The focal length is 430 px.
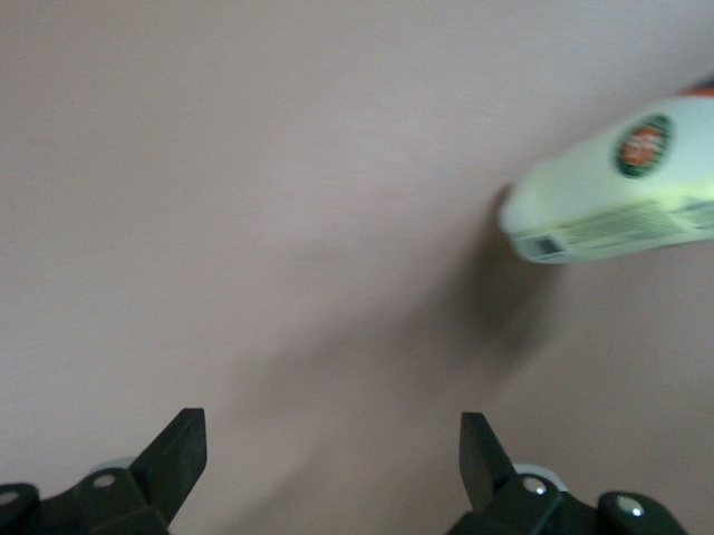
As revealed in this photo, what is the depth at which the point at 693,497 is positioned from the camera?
334 millimetres

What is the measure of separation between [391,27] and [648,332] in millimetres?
305

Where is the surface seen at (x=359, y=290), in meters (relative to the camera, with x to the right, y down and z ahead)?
(0.000, 0.011, 0.274)

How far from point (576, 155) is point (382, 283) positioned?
0.457 ft

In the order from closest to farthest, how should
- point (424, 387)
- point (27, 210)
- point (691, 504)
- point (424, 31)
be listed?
point (27, 210), point (424, 387), point (424, 31), point (691, 504)

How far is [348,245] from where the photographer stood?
0.902 ft

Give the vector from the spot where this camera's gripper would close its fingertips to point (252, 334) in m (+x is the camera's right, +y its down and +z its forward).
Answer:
(-0.052, -0.026, 0.087)

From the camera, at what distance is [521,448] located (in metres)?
0.295

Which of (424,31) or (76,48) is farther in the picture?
(424,31)

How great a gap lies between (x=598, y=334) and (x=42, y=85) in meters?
0.395

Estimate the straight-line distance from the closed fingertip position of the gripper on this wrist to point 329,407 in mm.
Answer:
98

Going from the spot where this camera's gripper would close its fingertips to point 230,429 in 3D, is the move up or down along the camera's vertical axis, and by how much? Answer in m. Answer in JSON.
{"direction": "down", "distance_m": 0.026}

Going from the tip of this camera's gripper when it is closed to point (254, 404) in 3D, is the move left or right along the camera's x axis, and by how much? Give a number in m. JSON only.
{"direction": "left", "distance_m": 0.050}

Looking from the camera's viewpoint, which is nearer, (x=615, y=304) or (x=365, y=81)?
(x=365, y=81)

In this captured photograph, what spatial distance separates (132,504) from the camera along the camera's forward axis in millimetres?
92

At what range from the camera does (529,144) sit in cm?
32.6

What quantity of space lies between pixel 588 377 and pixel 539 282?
0.080 metres

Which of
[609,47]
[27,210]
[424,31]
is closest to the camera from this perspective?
[27,210]

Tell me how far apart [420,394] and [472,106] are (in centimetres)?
20.8

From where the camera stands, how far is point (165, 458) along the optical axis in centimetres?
12.0

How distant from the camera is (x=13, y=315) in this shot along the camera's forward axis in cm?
21.9

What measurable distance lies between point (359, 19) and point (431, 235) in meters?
0.158

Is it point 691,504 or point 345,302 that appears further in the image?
point 691,504

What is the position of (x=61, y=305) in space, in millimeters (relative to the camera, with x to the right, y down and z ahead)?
(-157, 18, 225)

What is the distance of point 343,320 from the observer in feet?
0.881

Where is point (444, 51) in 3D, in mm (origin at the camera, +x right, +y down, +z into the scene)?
(61, -161, 314)

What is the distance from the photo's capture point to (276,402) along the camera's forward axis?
251mm
